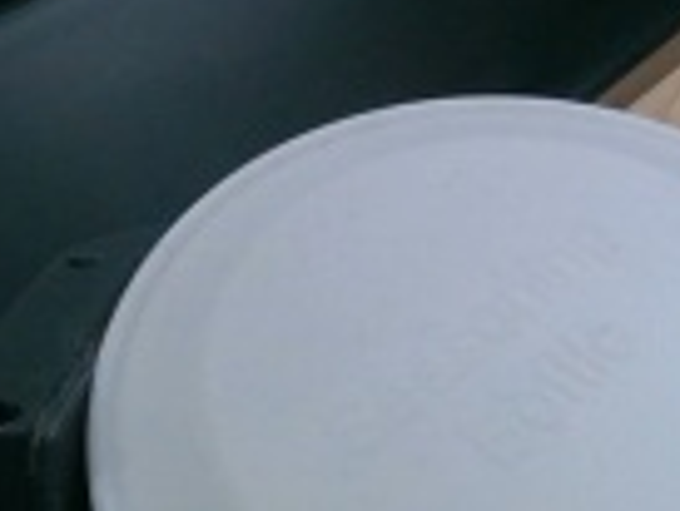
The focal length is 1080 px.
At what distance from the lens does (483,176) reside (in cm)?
9.1

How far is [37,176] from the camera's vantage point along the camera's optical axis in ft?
1.32

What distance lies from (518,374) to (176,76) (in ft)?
1.24

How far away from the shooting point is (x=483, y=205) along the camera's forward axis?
0.09m

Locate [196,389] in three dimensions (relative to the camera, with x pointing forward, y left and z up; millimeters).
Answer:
(79, 10, -10)

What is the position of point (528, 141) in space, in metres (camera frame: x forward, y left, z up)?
(0.094, -0.017, 0.010)

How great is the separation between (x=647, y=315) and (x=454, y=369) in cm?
1.6

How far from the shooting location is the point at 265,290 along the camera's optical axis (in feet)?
0.28

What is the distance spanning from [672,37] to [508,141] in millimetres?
380

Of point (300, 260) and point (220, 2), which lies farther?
point (220, 2)

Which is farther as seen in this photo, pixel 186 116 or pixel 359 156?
pixel 186 116

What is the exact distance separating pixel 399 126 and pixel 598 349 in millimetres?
28

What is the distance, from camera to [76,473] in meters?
0.08

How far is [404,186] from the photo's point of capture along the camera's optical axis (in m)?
0.09

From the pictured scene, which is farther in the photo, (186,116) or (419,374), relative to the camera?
(186,116)

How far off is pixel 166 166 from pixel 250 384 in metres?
0.33

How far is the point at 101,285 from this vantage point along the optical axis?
9.3 cm

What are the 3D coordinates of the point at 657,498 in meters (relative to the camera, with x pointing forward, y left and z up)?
(0.073, -0.022, -0.017)

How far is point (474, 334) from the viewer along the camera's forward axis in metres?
0.08

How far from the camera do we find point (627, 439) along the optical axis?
0.249ft

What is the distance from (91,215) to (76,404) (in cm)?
31.8
